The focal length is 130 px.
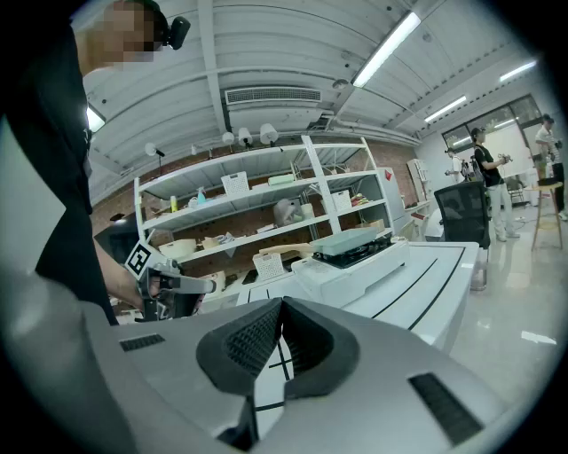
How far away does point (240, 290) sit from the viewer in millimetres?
1069

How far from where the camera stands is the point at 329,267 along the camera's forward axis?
1.168 ft

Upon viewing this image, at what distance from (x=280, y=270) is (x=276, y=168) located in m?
1.359

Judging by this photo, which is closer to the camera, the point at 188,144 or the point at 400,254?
the point at 400,254

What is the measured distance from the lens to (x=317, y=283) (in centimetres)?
28.9

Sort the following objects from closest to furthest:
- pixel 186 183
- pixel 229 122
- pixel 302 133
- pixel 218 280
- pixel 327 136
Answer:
pixel 218 280 < pixel 186 183 < pixel 229 122 < pixel 302 133 < pixel 327 136

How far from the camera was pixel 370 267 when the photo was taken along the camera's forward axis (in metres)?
0.301

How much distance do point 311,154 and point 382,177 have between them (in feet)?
3.982

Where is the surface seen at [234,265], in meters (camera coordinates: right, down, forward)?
(-0.686, 0.486, 1.719)

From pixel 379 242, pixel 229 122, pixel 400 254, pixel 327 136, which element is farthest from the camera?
pixel 327 136

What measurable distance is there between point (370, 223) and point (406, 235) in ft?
1.603

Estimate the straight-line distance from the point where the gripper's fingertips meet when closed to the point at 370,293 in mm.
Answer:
316

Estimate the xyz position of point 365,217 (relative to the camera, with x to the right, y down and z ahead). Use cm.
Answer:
(138.9, -21.0, 213.7)

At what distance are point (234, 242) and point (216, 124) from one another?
2034 millimetres

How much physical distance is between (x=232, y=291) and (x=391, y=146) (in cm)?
488.6

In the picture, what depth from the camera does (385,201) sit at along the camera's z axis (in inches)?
63.44

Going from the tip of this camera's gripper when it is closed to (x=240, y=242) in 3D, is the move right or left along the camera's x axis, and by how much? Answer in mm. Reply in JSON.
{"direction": "left", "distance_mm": 407}

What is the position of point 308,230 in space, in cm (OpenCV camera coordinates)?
(34.4, 2.0, 199.3)

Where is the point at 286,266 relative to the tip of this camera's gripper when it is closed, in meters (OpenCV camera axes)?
(0.014, 0.318, 1.216)

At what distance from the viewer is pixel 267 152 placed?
4.239 ft

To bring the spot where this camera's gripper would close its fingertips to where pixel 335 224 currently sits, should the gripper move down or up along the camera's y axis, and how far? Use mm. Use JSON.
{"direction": "up", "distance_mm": 106}

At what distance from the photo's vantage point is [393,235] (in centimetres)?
162.3

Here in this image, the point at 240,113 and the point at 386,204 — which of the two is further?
the point at 386,204

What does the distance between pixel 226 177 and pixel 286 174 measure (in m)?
0.986

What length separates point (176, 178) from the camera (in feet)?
3.696

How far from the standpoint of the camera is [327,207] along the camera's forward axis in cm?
137.4

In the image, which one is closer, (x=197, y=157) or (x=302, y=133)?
(x=197, y=157)
